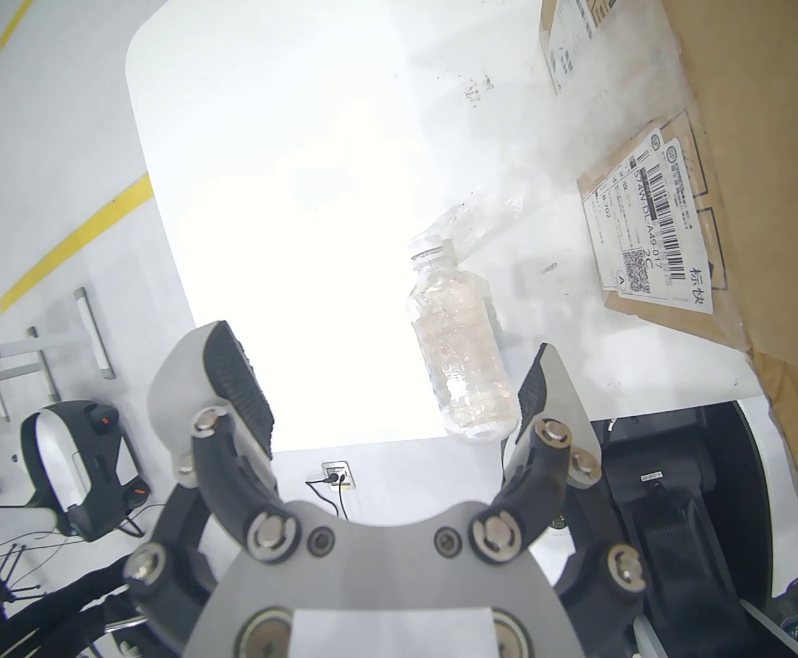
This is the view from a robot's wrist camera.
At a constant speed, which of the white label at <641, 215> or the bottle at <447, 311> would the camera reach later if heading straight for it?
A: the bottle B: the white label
A
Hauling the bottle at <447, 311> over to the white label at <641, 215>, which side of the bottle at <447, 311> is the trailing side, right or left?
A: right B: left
B
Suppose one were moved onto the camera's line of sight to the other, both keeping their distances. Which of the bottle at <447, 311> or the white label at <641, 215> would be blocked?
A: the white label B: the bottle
B
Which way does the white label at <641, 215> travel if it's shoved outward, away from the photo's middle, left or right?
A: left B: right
B
